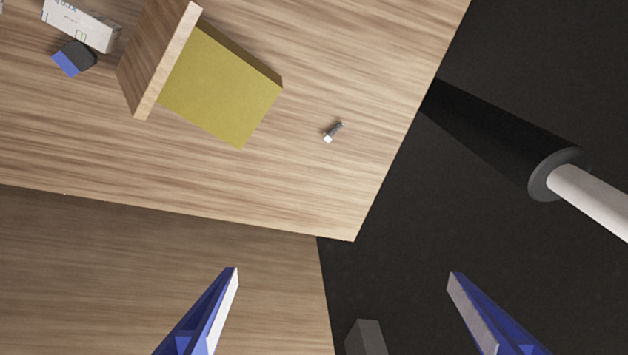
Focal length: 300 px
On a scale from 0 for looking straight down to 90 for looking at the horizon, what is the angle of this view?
31 deg
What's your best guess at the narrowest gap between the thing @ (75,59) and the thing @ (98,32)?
0.006 metres
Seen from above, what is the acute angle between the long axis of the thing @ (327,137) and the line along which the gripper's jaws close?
45 deg
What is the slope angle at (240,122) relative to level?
0 deg
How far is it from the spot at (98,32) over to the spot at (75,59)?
0.044 metres
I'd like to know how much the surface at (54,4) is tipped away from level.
0 deg
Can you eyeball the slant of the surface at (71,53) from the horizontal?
1 deg
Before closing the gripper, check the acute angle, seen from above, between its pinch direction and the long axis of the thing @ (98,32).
33 deg
